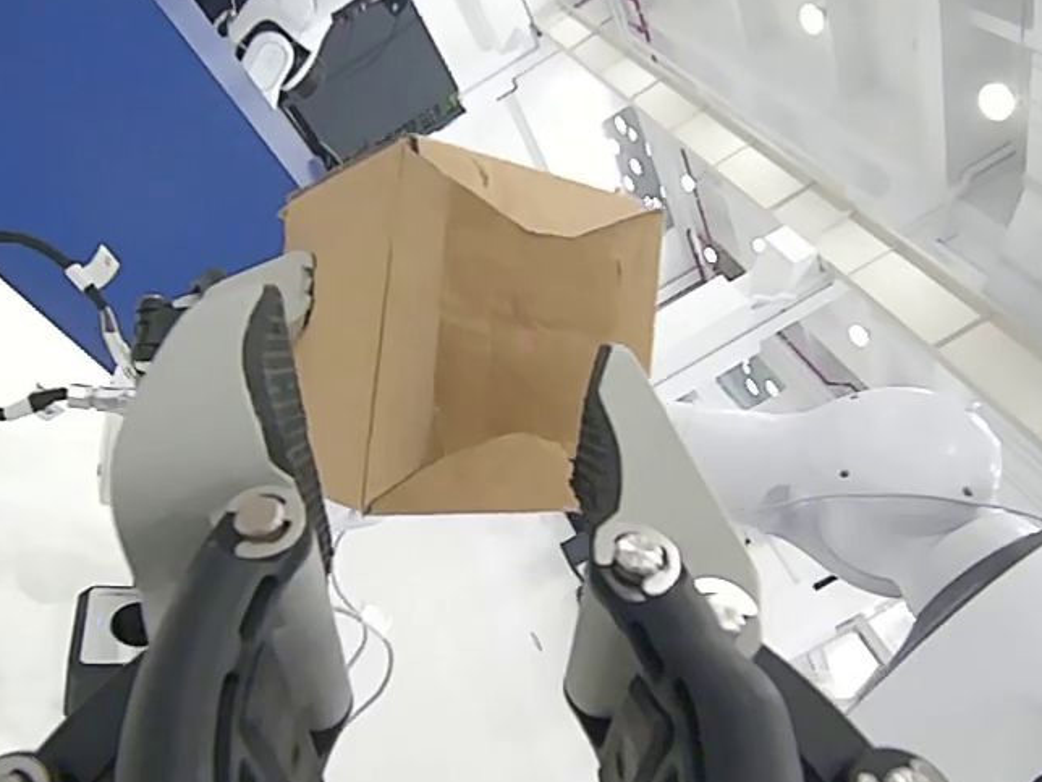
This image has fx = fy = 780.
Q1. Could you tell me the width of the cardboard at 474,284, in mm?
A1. about 87 mm

